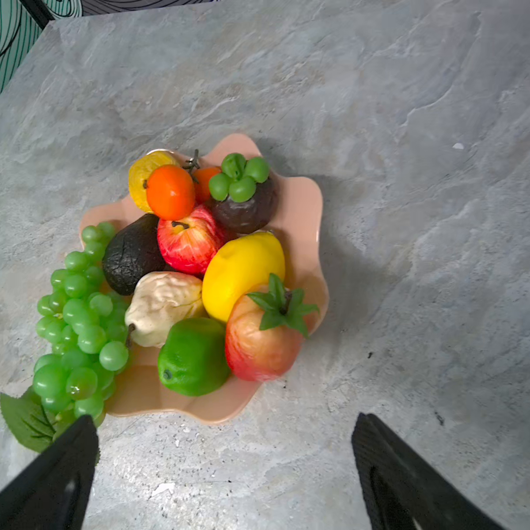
Robot, is the glossy red apple at [192, 238] under 40 cm from your finger tips?
A. Yes
B. No
-> A
Is my end effector aligned on the yellow lemon at [243, 266] inside 1 cm?
A. Yes
B. No
-> B
how far to the salmon-pink fruit bowl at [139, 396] from the fingertips
A. 6.2 cm
B. 10.2 cm
C. 16.9 cm
-> C
